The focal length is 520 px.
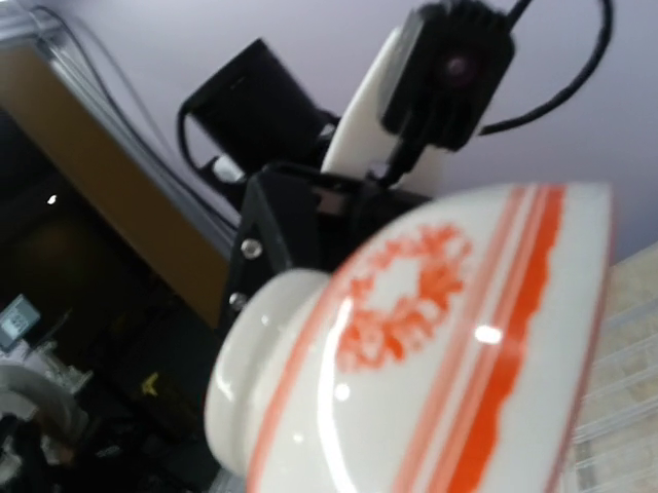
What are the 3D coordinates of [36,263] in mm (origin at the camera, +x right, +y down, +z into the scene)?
(-2097, 121, 3539)

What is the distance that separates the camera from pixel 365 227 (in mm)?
190

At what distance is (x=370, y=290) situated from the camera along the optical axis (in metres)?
0.074

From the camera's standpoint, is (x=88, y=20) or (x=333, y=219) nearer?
(x=333, y=219)

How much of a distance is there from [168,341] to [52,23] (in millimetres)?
3350

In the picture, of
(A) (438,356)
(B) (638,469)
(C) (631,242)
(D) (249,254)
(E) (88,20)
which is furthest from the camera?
(E) (88,20)

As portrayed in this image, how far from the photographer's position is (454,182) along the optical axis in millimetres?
665

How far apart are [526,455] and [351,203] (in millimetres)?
150

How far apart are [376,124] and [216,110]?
0.092m

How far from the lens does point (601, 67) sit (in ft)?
1.774

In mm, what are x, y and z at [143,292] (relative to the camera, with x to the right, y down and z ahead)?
(-1392, 349, 3916)

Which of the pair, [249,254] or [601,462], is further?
[601,462]

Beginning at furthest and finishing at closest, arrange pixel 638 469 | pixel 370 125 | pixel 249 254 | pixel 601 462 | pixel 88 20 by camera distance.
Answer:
pixel 88 20 > pixel 601 462 > pixel 638 469 > pixel 370 125 > pixel 249 254

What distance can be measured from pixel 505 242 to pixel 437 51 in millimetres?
112

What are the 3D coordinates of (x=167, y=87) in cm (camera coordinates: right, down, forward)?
(-23.9, -24.2, 76.2)

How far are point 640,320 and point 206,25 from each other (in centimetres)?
66.5

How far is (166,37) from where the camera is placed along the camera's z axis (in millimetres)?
717

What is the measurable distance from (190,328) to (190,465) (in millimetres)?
1392

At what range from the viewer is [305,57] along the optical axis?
0.668 m

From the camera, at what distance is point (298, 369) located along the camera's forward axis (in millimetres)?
75

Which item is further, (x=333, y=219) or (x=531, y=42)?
(x=531, y=42)

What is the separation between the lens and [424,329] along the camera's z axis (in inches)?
2.55

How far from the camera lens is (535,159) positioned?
615mm
